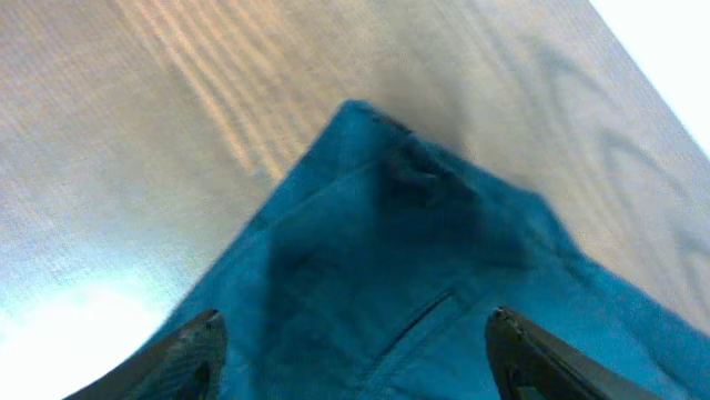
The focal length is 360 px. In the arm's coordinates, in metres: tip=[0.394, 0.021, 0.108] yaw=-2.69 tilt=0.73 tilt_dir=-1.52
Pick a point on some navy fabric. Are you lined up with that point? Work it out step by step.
Navy fabric: at (393, 242)
Going straight down, the gripper lands at: (287, 298)
Error right in the picture ≈ 0.066 m
Error up in the picture ≈ 0.033 m
Picture right, in the arm's axes = (cos(yaw), sin(yaw)) = (cos(-2.69), sin(-2.69)) = (-0.900, -0.436)
Picture up, in the arm's axes = (-sin(yaw), cos(yaw)) = (0.436, -0.900)
Move = error right · picture right + error up · picture up = 0.066 · (-0.900, -0.436) + 0.033 · (0.436, -0.900) = (-0.045, -0.058) m
Target = tip + move = (0.394, 0.021) + (-0.045, -0.058) = (0.349, -0.037) m
Distance to move = √((-0.045)² + (-0.058)²) = 0.073 m
Lined up (within 0.02 m)? 0.073 ≥ 0.02, so no
